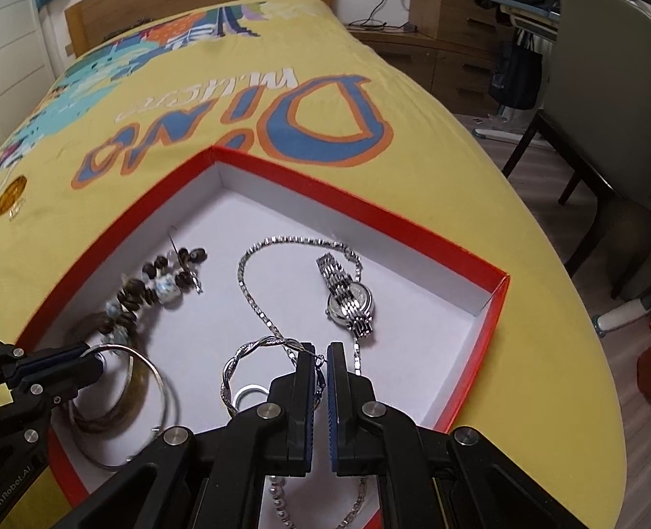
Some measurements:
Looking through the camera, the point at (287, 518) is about 94 mm away.
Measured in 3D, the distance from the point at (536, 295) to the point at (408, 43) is 1472 mm.
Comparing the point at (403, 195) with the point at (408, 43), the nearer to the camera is the point at (403, 195).
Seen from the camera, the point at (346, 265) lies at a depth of 168 mm.
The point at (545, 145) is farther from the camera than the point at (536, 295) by 1072 mm.
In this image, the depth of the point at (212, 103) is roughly 307 mm.
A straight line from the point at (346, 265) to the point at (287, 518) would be 135 mm long.
